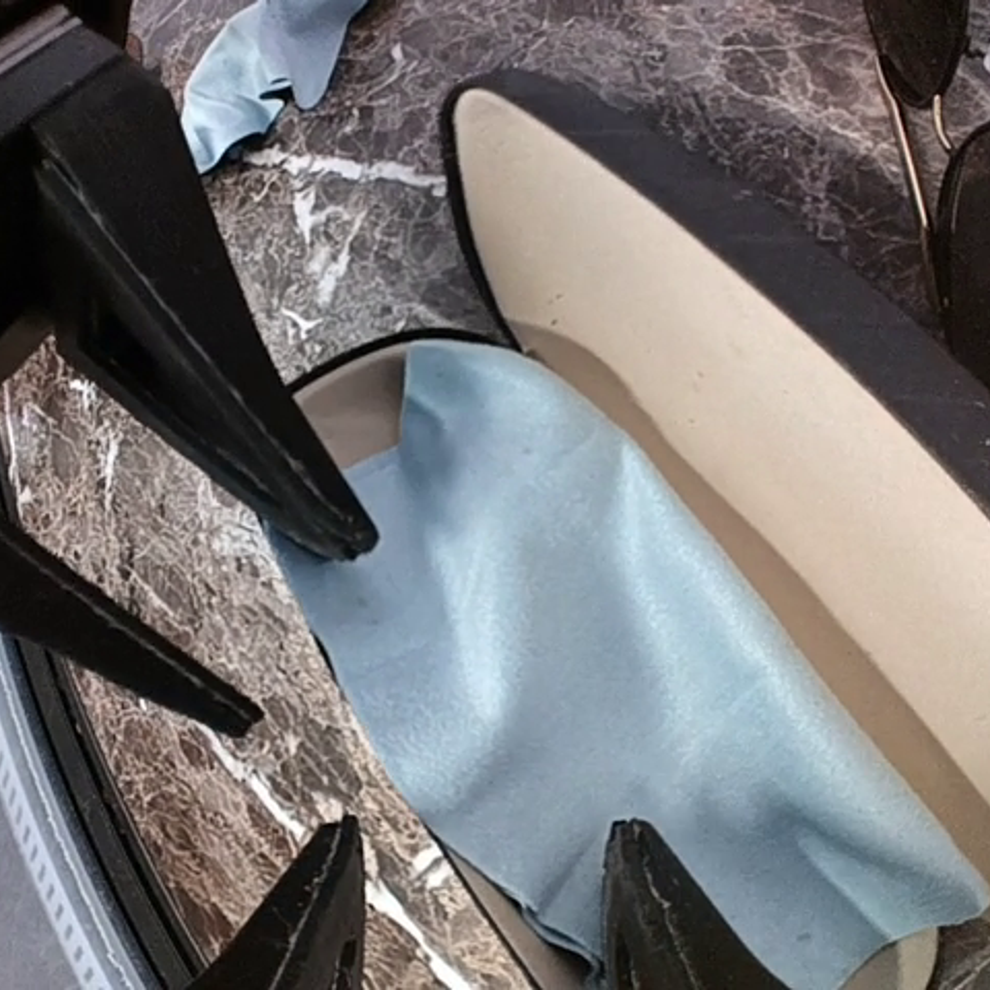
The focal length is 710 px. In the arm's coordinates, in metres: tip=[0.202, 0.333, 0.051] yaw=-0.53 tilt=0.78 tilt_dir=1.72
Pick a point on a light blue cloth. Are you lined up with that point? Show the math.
Light blue cloth: pixel (557, 661)
Going straight down, the gripper lands at: (484, 855)
Offset right in the image ~ 0.005 m
Offset up in the image ~ 0.029 m
Image right, in the arm's axes = (cos(yaw), sin(yaw)) = (cos(-0.53), sin(-0.53)) = (0.863, -0.506)
Image up, in the arm's axes = (-sin(yaw), cos(yaw)) = (0.506, 0.863)
Move = offset right * image right + offset up * image up = 0.005 * (0.863, -0.506) + 0.029 * (0.506, 0.863) = (0.019, 0.022) m
New position = tip + move = (0.202, 0.333) + (0.019, 0.022) = (0.221, 0.355) m
Length of the move = sqrt(0.019**2 + 0.022**2) = 0.029 m
Lined up (within 0.02 m)? 0.029 >= 0.02, so no
